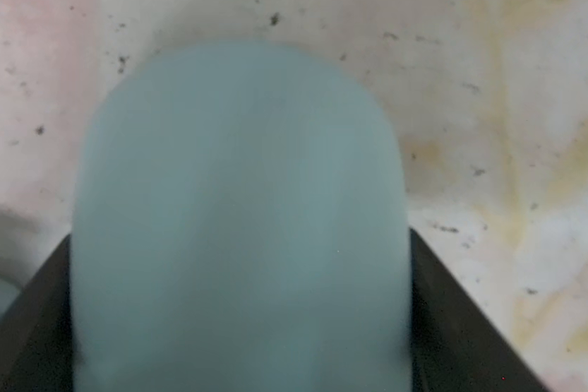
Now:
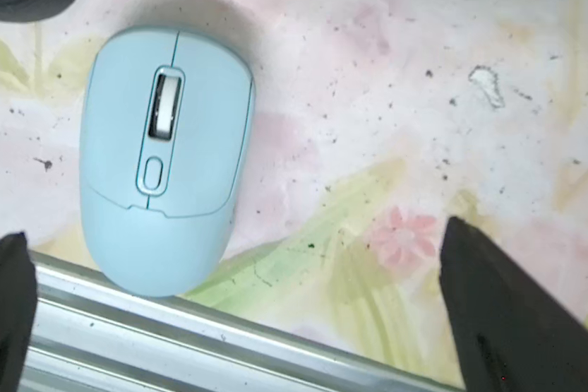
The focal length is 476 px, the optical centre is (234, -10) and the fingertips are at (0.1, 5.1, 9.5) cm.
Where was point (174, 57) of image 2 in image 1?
out of view
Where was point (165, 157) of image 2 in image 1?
out of view
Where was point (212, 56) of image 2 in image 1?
out of view
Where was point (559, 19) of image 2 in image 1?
[478, 120]
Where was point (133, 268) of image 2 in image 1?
out of view
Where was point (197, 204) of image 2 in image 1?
out of view
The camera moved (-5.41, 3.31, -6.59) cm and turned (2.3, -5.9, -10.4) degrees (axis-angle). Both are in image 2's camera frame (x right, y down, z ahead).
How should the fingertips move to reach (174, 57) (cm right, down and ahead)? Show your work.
Same point in image 1: out of view, so can't triangulate
Estimated depth ≈ 15.7 cm
Right of the camera = (x - centre x) · depth / focal length = (174 - 234) · 15.7 / 476 = -2.0 cm
Down from the camera = (y - centre y) · depth / focal length = (57 - (-10)) · 15.7 / 476 = 2.2 cm
From the fingertips = (right, down, depth) - fingertips = (-2.0, 2.2, 15.7) - (0.1, 5.1, 9.5) = (-2.1, -2.9, 6.2) cm
Between the fingers? no
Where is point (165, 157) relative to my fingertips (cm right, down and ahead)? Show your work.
Same point in image 1: out of view, so can't triangulate
Estimated depth ≈ 15.5 cm
Right of the camera ≈ -2.2 cm
Down from the camera ≈ 5.1 cm
From the fingertips = (right, down, depth) - fingertips = (-2.2, 5.1, 15.5) - (0.1, 5.1, 9.5) = (-2.3, 0.0, 6.0) cm
Between the fingers? no
